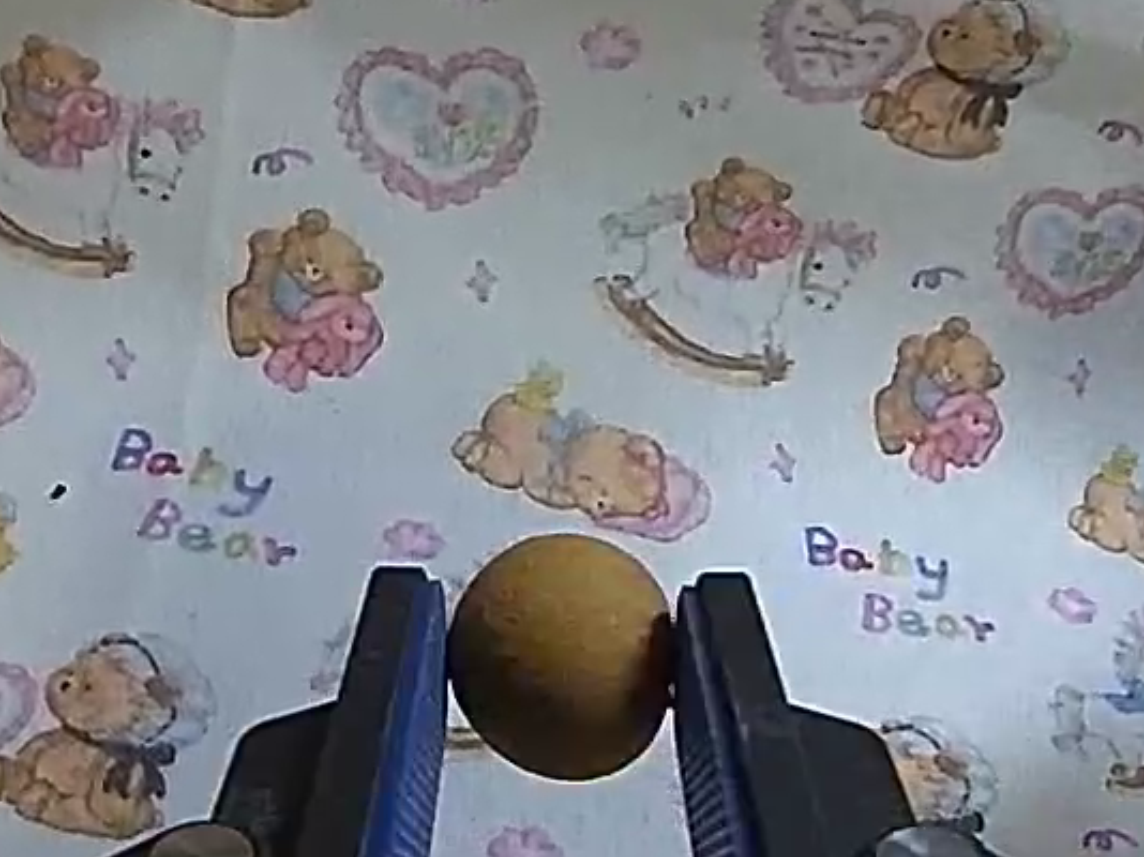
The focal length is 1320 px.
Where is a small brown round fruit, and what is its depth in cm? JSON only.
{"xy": [555, 652], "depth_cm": 11.8}
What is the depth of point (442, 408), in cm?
25.2
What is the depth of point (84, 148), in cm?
23.4
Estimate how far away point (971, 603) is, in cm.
24.1
